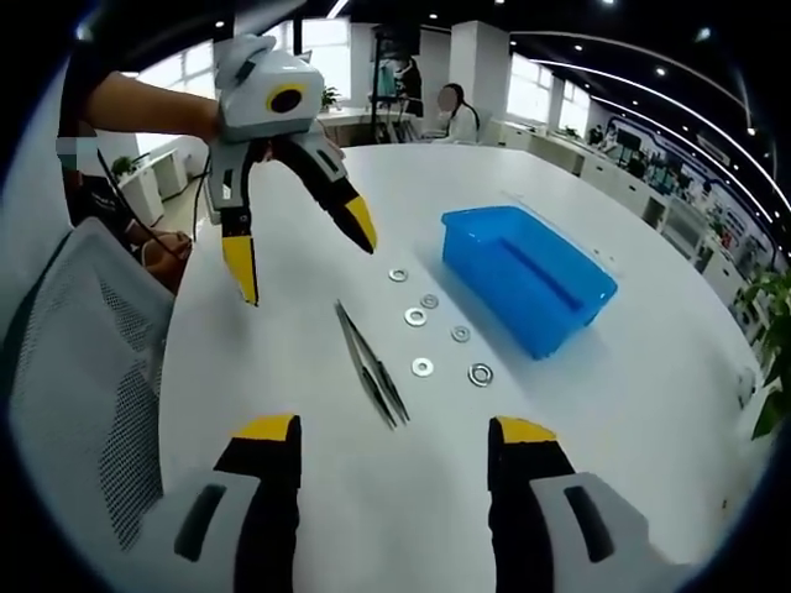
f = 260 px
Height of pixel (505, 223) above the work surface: 2.9 cm
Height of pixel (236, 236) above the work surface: 8.8 cm
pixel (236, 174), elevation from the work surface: 12.4 cm
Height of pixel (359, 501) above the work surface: 0.0 cm
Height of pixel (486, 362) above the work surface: 0.0 cm
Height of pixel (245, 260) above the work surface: 7.3 cm
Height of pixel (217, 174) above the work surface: 12.9 cm
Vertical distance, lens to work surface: 16.8 cm
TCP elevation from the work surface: 3.5 cm
